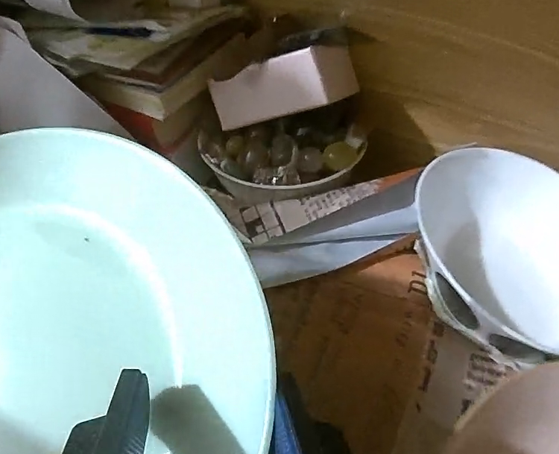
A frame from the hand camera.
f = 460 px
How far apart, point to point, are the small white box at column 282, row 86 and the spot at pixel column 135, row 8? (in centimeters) 10 centimetres
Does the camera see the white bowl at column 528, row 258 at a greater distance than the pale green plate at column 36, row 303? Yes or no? yes
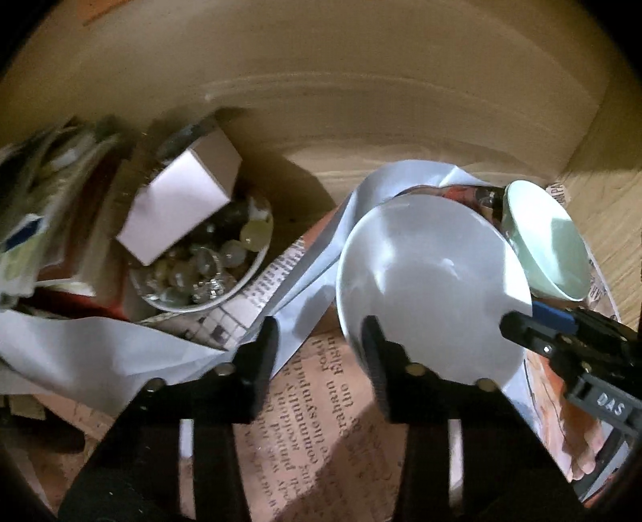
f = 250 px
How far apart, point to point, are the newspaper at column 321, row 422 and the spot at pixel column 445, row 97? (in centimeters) 25 centimetres
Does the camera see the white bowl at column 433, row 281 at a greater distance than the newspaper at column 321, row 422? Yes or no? yes
